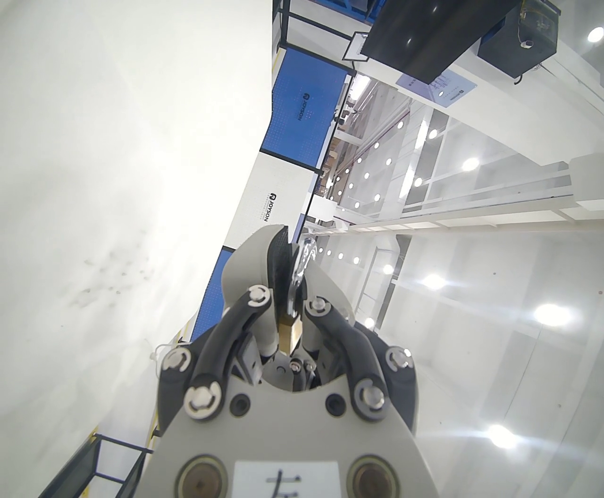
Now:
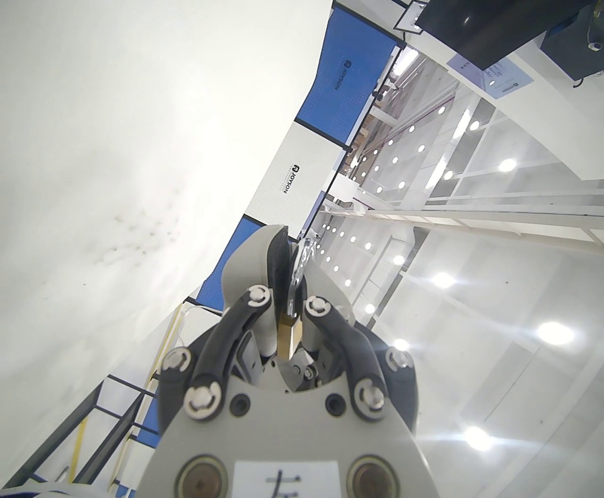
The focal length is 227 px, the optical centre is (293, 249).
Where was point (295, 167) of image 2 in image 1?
[272, 195]
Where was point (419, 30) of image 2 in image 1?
[365, 58]
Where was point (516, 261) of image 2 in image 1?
[498, 252]
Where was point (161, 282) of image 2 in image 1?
[141, 321]
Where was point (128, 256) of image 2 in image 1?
[102, 297]
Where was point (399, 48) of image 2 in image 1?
[350, 76]
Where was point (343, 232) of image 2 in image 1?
[330, 250]
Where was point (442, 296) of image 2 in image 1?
[436, 298]
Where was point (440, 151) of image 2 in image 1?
[406, 161]
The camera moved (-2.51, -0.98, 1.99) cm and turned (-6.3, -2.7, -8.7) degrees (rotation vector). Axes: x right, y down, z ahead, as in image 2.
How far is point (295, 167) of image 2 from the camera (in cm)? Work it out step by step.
Match in image 1: (272, 195)
Lens distortion: small
With the camera's turn undone = (272, 195) rotated by (6.3, 2.7, 8.7) degrees = (293, 166)
Parallax in x = 293 − 295 = -2 px, too small to triangulate
Estimated depth ≈ 282.2 cm
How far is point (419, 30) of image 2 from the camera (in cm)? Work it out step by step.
Match in image 1: (365, 58)
Lens distortion: too large to triangulate
Estimated depth ≈ 197.1 cm
